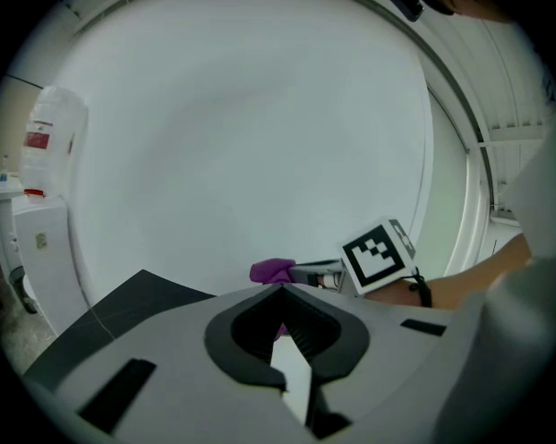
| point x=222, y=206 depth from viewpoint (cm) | 32.3 |
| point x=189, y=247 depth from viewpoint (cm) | 33.3 |
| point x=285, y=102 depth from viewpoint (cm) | 28.5 |
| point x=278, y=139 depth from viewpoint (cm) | 30.4 |
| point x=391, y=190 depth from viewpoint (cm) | 37.3 |
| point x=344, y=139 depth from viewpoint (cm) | 32.0 |
